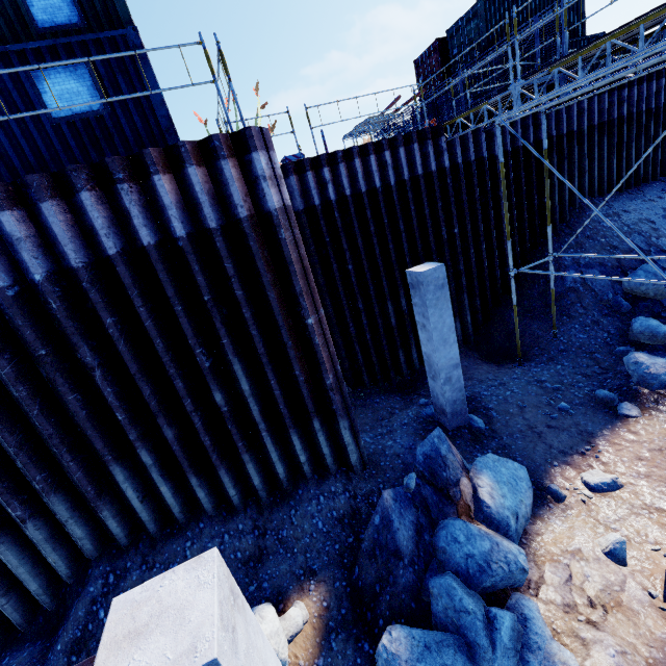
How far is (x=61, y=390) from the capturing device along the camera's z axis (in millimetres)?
5160

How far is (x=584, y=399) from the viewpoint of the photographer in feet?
27.7

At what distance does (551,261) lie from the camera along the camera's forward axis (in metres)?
10.1

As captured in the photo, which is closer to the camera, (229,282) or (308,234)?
(229,282)

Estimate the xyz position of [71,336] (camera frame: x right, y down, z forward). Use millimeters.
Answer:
(-3948, 55, 5023)

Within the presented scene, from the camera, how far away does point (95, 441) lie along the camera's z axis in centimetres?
549

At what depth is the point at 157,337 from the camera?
541 centimetres

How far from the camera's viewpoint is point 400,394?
11594 mm

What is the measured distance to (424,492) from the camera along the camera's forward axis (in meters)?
5.72

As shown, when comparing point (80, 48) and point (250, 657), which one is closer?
point (250, 657)

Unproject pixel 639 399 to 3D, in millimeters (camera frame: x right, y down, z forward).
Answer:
(7071, 1525, 7684)

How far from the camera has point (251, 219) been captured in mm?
5480

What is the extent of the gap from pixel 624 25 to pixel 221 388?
9.43 meters

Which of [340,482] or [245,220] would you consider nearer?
[245,220]

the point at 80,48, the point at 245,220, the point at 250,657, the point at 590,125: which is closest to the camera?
the point at 250,657

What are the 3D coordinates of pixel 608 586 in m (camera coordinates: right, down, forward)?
(3.88, 3.58, 4.70)

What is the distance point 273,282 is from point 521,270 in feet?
24.0

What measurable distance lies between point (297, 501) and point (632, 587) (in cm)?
535

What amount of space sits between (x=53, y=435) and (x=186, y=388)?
2.06 meters

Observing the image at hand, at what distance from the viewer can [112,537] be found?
19.9 feet

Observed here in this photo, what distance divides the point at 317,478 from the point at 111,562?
3.93 metres

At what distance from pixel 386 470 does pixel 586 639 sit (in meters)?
4.04

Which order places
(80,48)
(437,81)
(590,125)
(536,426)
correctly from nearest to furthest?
(80,48)
(536,426)
(590,125)
(437,81)
